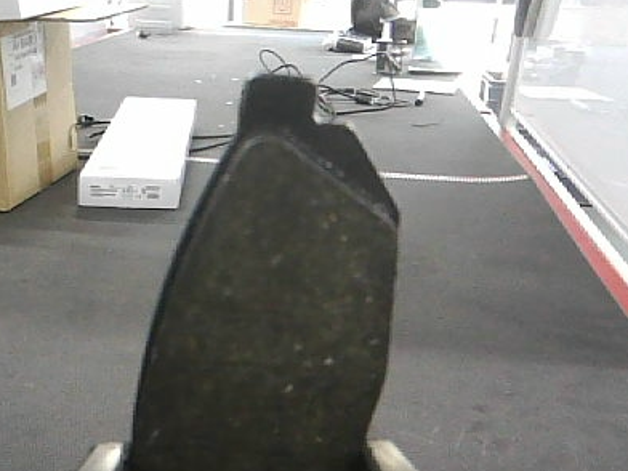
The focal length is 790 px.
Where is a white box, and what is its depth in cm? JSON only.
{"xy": [133, 169], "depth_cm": 113.3}
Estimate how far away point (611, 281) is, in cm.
93.5
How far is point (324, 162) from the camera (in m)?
0.111
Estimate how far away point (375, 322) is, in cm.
11.4
